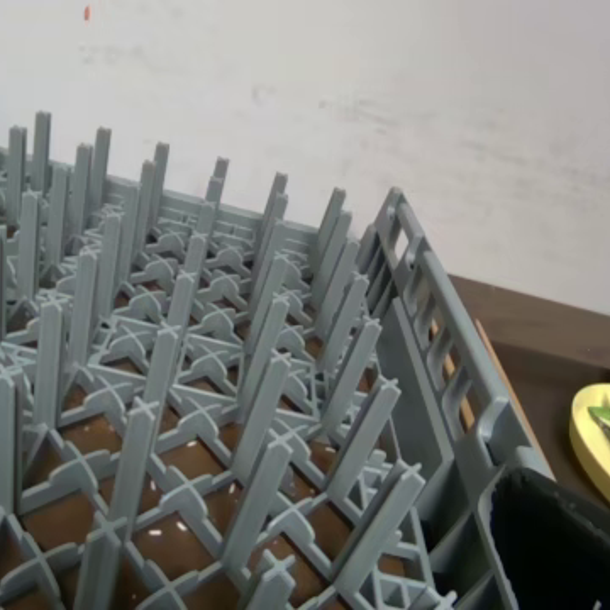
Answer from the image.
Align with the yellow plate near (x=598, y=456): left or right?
right
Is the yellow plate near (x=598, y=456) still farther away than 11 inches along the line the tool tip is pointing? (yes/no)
No
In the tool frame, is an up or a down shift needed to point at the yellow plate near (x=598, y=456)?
Down
